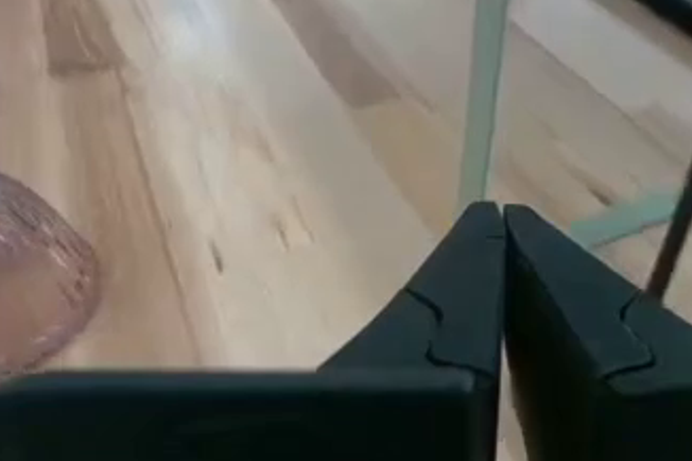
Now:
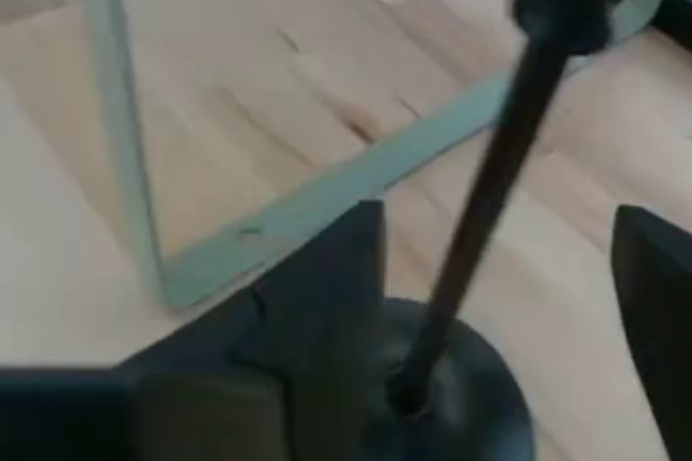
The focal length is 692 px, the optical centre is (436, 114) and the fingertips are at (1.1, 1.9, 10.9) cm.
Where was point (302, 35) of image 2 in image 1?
[560, 127]
